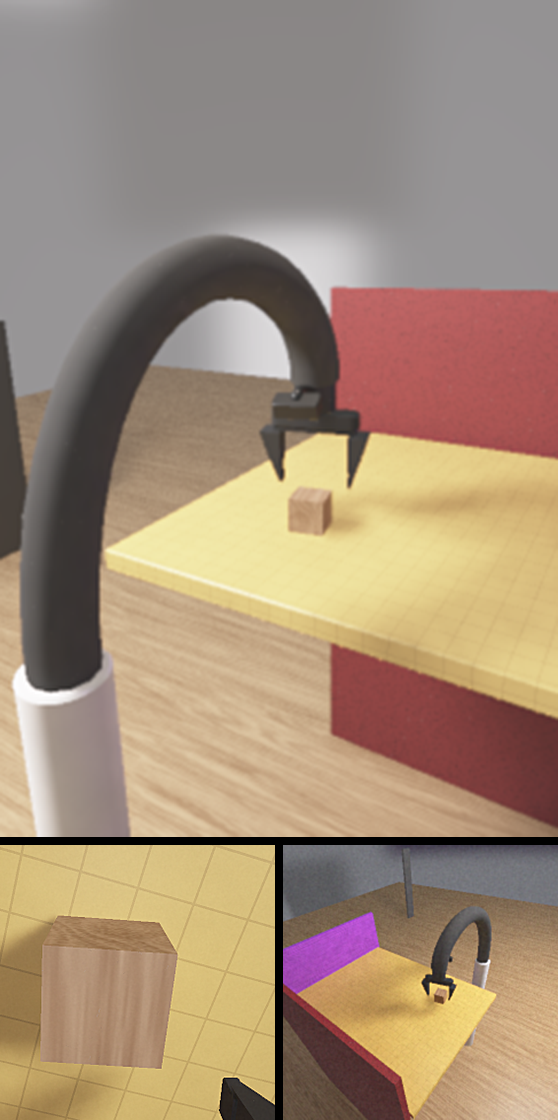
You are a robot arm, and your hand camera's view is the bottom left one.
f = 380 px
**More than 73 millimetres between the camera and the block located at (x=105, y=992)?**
yes

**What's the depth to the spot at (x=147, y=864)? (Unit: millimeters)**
184 millimetres

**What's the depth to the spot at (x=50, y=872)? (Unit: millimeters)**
181 millimetres

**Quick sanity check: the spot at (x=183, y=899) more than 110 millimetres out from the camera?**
yes

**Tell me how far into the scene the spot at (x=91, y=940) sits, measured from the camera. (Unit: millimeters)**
154 millimetres

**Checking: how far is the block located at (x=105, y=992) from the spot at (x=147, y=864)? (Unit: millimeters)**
72 millimetres

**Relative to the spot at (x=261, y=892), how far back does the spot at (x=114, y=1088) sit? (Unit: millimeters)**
39 millimetres

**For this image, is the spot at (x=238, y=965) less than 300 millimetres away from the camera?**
yes

